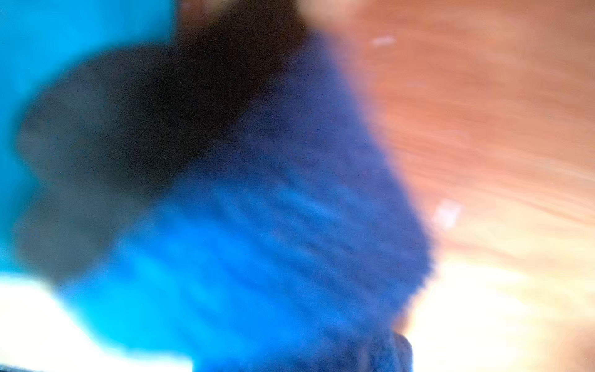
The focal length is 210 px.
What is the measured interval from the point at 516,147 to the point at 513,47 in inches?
1.48

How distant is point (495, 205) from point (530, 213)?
0.018 metres

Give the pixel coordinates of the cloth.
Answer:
[290, 226]

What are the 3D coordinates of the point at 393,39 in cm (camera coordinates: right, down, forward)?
(3.8, -5.1, 7.9)

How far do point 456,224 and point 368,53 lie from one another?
0.286 feet

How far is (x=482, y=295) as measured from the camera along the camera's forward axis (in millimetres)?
118

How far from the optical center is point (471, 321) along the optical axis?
12.5cm

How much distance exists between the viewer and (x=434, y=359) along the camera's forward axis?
0.138 metres

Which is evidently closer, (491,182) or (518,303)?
(491,182)

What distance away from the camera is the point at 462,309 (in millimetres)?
122

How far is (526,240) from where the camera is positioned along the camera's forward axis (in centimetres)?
10.5

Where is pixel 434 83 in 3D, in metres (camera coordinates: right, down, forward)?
(0.056, -0.038, 0.083)

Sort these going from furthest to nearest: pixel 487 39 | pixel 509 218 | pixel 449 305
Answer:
pixel 449 305, pixel 509 218, pixel 487 39

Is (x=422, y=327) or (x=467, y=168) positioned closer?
(x=467, y=168)

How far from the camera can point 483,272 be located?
0.369ft

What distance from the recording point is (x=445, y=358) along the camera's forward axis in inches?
5.40

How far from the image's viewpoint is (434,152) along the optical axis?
0.092 m

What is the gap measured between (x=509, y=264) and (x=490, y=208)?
3.7 cm
